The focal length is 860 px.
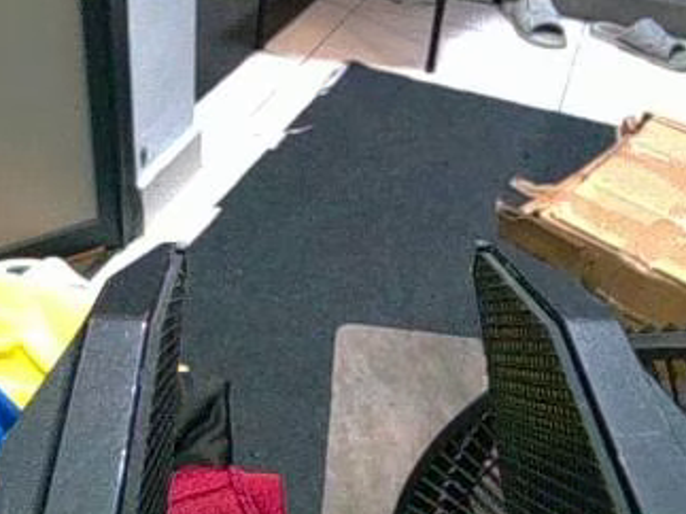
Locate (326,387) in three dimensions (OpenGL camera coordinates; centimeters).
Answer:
(-2.3, -15.6, -106.9)

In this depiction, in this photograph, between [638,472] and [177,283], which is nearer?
[638,472]

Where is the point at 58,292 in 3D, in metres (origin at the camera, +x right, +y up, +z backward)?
(-0.148, -0.018, -0.438)

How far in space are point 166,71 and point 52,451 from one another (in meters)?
1.162

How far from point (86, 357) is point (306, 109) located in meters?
1.481

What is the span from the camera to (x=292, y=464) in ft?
3.235

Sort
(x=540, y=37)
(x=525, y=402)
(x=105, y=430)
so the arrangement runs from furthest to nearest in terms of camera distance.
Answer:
(x=540, y=37) > (x=525, y=402) > (x=105, y=430)

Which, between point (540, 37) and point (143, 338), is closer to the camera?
point (143, 338)

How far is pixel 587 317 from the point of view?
9.3cm

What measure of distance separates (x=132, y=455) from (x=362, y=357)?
103.2 centimetres

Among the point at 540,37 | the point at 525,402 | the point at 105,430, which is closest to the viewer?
the point at 105,430

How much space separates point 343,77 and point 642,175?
674 mm

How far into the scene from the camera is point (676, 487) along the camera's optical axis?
0.076 metres

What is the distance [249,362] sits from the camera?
1090 millimetres

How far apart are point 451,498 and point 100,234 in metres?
0.866

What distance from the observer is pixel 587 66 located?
1.721m

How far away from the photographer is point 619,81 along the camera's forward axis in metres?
1.686

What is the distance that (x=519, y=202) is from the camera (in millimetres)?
1368

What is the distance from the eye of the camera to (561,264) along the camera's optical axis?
41.62 inches

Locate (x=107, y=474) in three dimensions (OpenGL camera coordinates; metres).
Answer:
(-0.020, -0.018, -0.072)

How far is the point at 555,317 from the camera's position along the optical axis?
0.092 metres

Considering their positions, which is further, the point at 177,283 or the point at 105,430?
the point at 177,283

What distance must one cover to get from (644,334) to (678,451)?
0.309m
